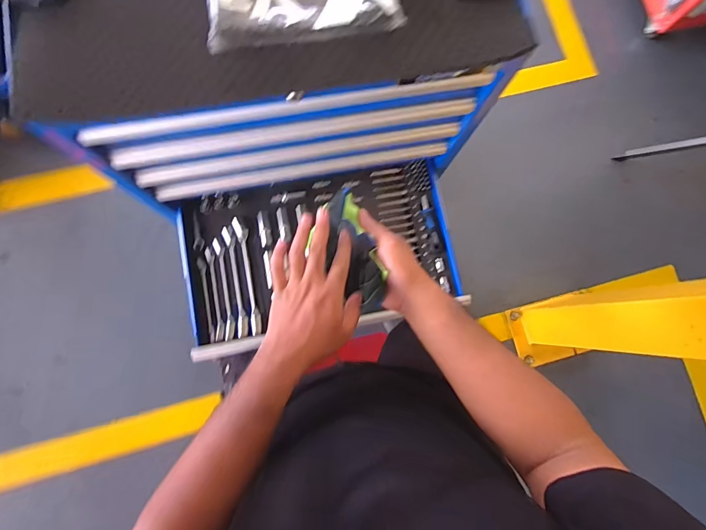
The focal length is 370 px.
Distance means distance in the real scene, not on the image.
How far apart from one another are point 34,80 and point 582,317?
1499 mm

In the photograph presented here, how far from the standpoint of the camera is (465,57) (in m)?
0.510

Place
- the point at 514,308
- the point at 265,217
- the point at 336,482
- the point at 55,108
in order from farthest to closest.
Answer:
the point at 514,308 > the point at 265,217 > the point at 55,108 > the point at 336,482

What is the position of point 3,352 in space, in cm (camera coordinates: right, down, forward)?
(-134.0, 33.7, 143.9)

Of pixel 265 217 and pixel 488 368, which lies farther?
pixel 265 217

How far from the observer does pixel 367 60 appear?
19.33 inches

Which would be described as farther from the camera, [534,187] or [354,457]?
[534,187]

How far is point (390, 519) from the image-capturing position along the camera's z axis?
28.8cm

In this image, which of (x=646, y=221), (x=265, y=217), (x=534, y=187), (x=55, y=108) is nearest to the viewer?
(x=55, y=108)

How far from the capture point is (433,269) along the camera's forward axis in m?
0.860

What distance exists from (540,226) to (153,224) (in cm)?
177.2

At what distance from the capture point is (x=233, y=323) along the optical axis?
2.691ft

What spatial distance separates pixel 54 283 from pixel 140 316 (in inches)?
12.55

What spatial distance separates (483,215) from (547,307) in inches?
31.65

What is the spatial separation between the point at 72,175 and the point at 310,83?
5.789 ft

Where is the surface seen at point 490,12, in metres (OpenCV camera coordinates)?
(0.190, -0.349, 0.518)

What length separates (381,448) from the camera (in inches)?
14.31

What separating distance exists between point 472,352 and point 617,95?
1.678 meters

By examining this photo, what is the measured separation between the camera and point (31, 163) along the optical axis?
1.559m

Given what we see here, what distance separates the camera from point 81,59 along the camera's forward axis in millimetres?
478

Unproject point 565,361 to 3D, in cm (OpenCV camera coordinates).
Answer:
(78.1, 35.3, 137.3)

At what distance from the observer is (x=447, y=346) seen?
0.437m
